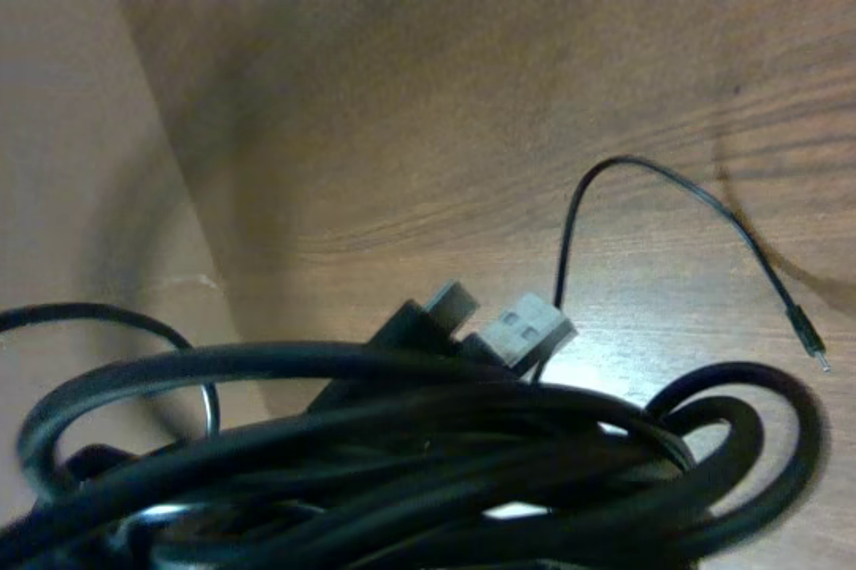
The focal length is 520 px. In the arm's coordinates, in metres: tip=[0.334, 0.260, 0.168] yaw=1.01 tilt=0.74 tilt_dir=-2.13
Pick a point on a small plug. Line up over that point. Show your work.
Small plug: at (806, 331)
Spot straight below the gripper: (786, 237)
Gap right in the image ≈ 0.017 m
Gap up in the image ≈ -0.038 m
Image right, in the arm's axes = (cos(yaw), sin(yaw)) = (cos(1.01), sin(1.01)) = (0.532, 0.847)
Image up, in the arm's axes = (-sin(yaw), cos(yaw)) = (-0.847, 0.532)
Move = gap right · image right + gap up · image up = 0.017 · (0.532, 0.847) + (-0.038) · (-0.847, 0.532) = (0.041, -0.006) m
New position = tip + move = (0.334, 0.260) + (0.041, -0.006) = (0.375, 0.254) m
Distance to move = √(0.041² + (-0.006)²) = 0.041 m
Lined up before moving (within 0.02 m)? 0.041 ≥ 0.02, so no
